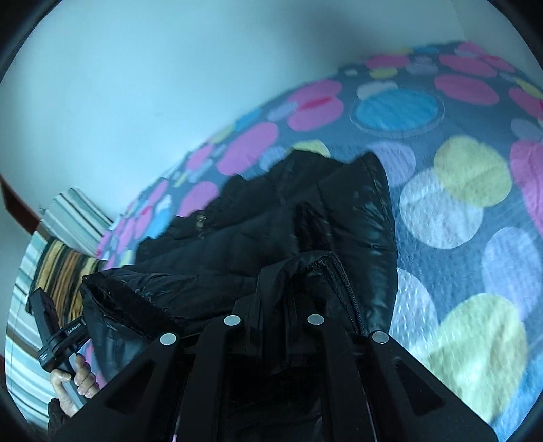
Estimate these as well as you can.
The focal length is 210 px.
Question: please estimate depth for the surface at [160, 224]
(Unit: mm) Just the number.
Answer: 462

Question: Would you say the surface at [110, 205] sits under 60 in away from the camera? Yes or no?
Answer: yes

